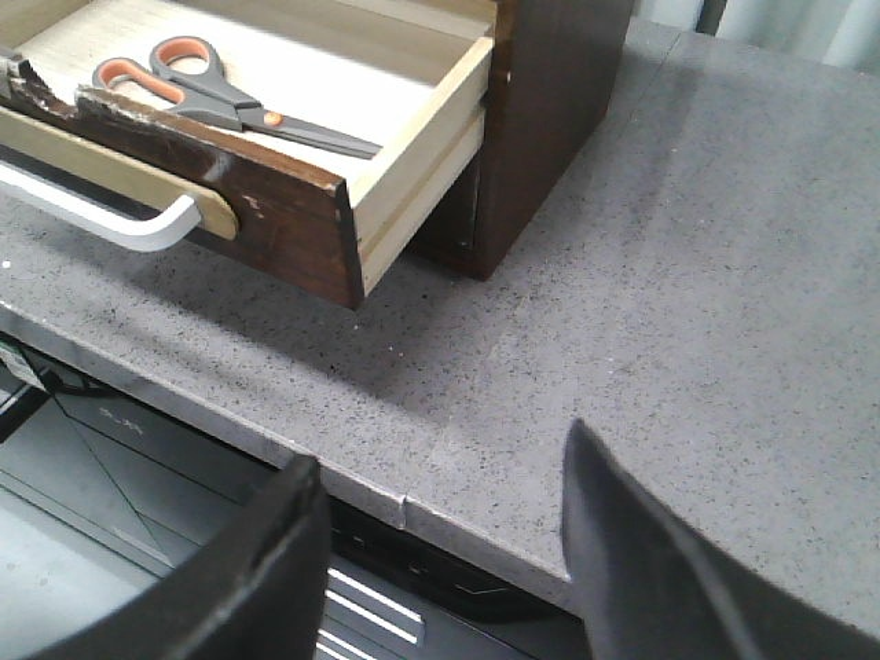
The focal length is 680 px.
If you swept your gaze across the photo from one side edge to the other, which edge, left or right, should you start from to reach the scissors at pixel (x=202, y=96) as late as possible? Answer: right
Splitting the photo down the middle, which half would be safe to throw away if the white bar handle at pixel (x=154, y=234) is needed, right or left? Answer: right
If the photo were rotated 90 degrees clockwise, which would be further right: the scissors at pixel (x=202, y=96) or the white bar handle at pixel (x=154, y=234)? Answer: the scissors
